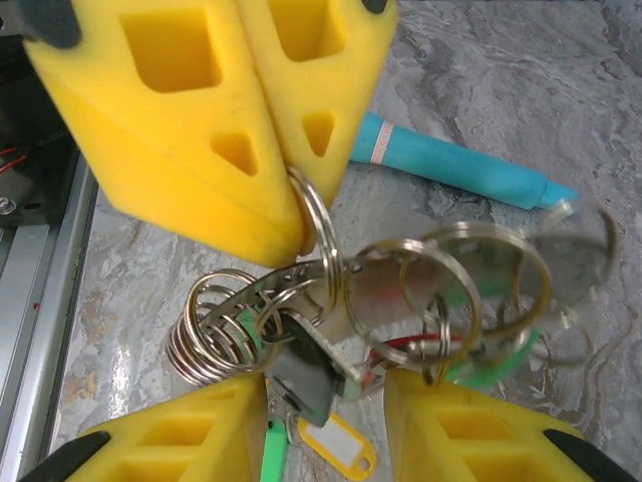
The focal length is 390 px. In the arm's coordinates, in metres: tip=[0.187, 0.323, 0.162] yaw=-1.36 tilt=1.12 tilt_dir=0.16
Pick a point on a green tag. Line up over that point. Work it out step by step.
Green tag: pixel (273, 452)
Going straight down, the gripper lands at: (326, 389)
Error right in the image ≈ -0.013 m
Error up in the image ≈ 0.010 m, after correcting for the viewing angle (in raw pixels, the point is below the landing spot)
Image right, in the arm's axes = (cos(yaw), sin(yaw)) = (cos(-1.36), sin(-1.36)) = (0.209, -0.978)
Image up, in the arm's axes = (-sin(yaw), cos(yaw)) = (0.978, 0.209)
Move = error right · image right + error up · image up = -0.013 · (0.209, -0.978) + 0.010 · (0.978, 0.209) = (0.007, 0.015) m
Goal = tip + move = (0.187, 0.323) + (0.007, 0.015) = (0.194, 0.338) m
Distance to move = √(0.007² + 0.015²) = 0.017 m
Lined up to begin with (within 0.02 m)? 0.017 < 0.02, so yes
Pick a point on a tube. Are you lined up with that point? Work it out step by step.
Tube: pixel (451, 166)
Going straight down, the gripper lands at: (326, 389)
Error right in the image ≈ 0.118 m
Error up in the image ≈ 0.217 m
Image right, in the arm's axes = (cos(yaw), sin(yaw)) = (cos(-1.36), sin(-1.36)) = (0.209, -0.978)
Image up, in the arm's axes = (-sin(yaw), cos(yaw)) = (0.978, 0.209)
Move = error right · image right + error up · image up = 0.118 · (0.209, -0.978) + 0.217 · (0.978, 0.209) = (0.237, -0.070) m
Goal = tip + move = (0.187, 0.323) + (0.237, -0.070) = (0.424, 0.253) m
Distance to move = √(0.237² + (-0.070)²) = 0.247 m
Lined up (within 0.02 m)? 0.247 ≥ 0.02, so no
